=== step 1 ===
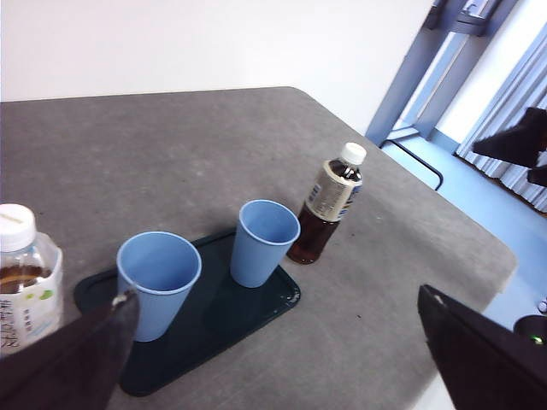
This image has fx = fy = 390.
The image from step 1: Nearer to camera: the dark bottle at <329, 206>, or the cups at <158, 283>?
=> the cups
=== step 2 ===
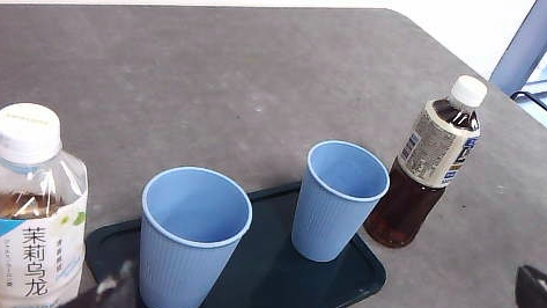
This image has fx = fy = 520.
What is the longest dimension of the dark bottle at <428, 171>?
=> 8.4in
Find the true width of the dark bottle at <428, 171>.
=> 2.4in
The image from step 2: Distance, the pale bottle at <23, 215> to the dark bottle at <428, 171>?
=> 14.9in
